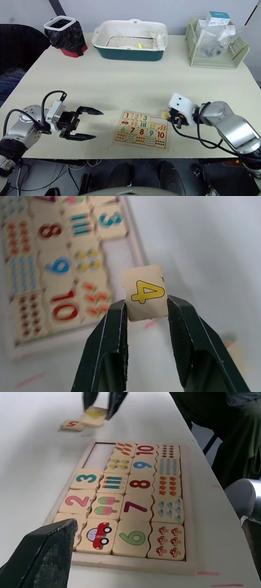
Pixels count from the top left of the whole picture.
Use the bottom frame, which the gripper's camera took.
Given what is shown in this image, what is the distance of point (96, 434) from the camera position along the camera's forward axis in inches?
14.31

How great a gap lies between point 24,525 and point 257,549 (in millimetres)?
189

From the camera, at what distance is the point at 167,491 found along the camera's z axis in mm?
245

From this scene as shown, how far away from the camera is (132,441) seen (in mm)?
344

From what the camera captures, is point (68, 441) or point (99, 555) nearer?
point (99, 555)

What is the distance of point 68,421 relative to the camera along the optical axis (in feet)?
1.29

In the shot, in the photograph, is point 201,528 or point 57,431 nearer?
point 201,528

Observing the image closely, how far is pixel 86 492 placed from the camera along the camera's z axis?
0.24 meters

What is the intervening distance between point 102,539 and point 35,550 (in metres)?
0.13

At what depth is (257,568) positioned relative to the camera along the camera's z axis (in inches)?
3.45

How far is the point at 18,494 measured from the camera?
0.25m

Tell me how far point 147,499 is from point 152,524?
1.32 inches

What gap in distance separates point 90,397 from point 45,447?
8.9cm

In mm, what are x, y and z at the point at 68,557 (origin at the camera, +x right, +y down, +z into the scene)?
(-23, 25, 89)

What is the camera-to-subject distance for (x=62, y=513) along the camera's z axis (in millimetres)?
220

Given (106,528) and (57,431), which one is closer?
(106,528)

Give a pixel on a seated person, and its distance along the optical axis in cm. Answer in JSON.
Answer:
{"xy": [237, 394], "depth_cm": 98.1}

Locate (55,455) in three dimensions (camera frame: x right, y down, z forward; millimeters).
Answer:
(-95, -43, 315)
